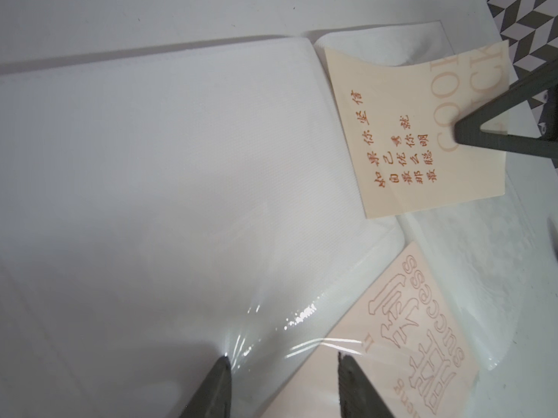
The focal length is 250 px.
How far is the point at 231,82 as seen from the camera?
5.27 inches

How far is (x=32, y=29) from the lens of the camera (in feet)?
0.304

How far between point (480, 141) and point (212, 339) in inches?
8.68

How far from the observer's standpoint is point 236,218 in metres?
0.121

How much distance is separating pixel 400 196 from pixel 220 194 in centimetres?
13.7

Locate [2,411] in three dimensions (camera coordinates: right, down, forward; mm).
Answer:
(-87, 60, 73)

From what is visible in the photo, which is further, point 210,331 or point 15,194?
point 210,331

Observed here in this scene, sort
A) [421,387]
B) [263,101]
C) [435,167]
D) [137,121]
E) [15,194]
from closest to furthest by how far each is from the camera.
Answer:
1. [15,194]
2. [137,121]
3. [263,101]
4. [421,387]
5. [435,167]

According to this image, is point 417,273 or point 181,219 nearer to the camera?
point 181,219

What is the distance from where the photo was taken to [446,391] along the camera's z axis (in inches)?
7.25

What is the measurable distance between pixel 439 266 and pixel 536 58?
0.510 m

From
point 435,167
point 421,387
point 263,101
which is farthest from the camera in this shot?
point 435,167

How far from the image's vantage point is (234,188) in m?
0.123

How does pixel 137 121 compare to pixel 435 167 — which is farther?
pixel 435 167

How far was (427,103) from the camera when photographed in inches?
8.05

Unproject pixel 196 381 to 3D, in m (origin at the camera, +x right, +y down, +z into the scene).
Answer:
(-0.035, 0.067, 0.104)

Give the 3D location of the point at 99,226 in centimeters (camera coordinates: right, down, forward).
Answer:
(-6.9, 0.6, 9.2)

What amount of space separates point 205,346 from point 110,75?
116 millimetres

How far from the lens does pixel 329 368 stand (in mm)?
139

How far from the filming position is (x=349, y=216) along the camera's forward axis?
0.164 m

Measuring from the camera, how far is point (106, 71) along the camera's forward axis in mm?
102

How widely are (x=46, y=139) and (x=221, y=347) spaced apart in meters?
0.104

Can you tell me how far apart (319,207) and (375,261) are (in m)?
0.053
